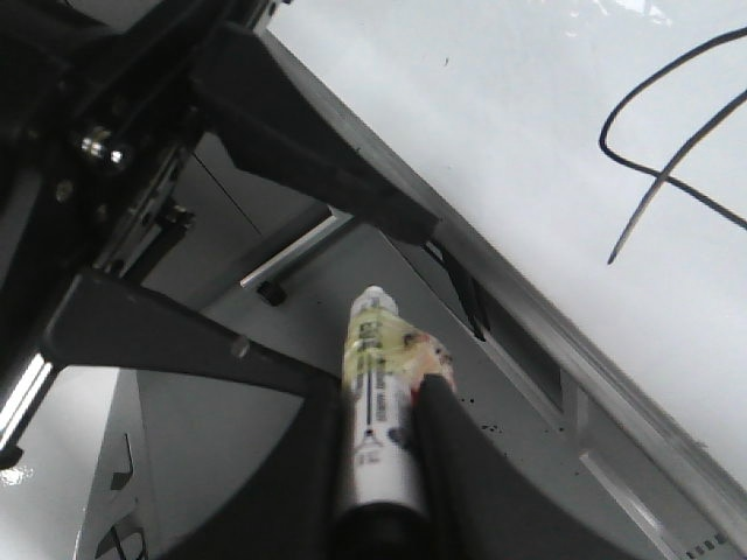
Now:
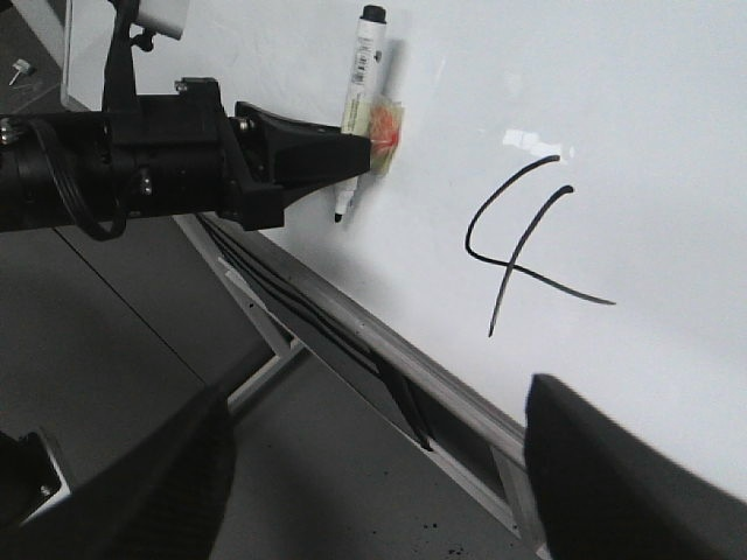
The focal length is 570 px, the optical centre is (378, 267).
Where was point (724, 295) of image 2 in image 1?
out of view
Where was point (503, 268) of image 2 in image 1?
[650, 179]
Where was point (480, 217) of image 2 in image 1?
[627, 106]
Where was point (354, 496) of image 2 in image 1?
hidden
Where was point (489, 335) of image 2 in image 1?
[609, 262]
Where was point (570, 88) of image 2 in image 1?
out of view
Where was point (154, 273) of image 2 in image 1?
hidden
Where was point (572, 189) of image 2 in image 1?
out of view
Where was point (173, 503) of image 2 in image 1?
on the gripper
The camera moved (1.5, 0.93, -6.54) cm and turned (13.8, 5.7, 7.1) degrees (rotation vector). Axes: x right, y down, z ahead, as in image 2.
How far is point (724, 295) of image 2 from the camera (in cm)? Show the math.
In image 1: out of view, so can't triangulate
Depth ≈ 22.5 cm
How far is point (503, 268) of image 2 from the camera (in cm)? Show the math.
In image 1: (650, 179)
Lens distortion: small
Without the rotation = (650, 179) rotated by (-13.8, -5.7, -7.1) degrees = (576, 290)
Parallax in x = 576 − 503 = 73 px
Pixels from centre = 576 − 378 = 198 px
Depth = (focal length × move right − pixels from centre × move ahead) / parallax = (570 × 1.5 − 198 × (-6.54)) / 73 = (855 − (-1294.92)) / 73 = 2149.92 / 73 = 29.5 cm
